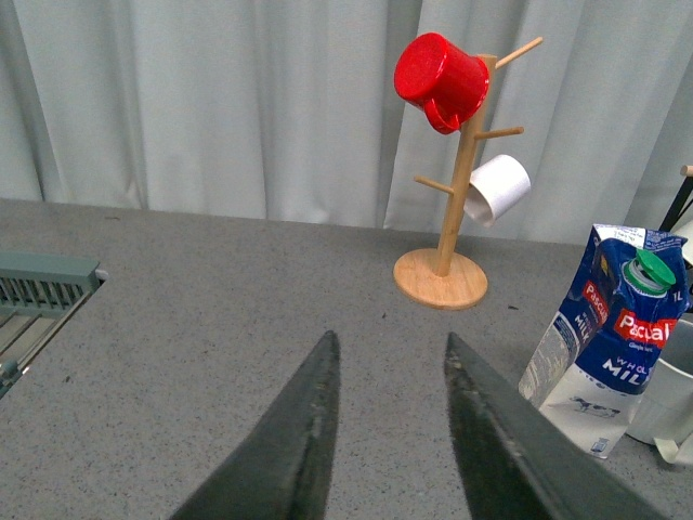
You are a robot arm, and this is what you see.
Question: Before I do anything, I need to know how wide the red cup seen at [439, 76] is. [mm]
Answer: 67 mm

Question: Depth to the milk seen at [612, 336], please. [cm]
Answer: 30.7 cm

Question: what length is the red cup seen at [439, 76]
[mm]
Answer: 94 mm

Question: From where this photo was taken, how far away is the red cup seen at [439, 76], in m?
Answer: 0.397 m

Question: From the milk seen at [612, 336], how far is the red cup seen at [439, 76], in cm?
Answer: 26.4 cm

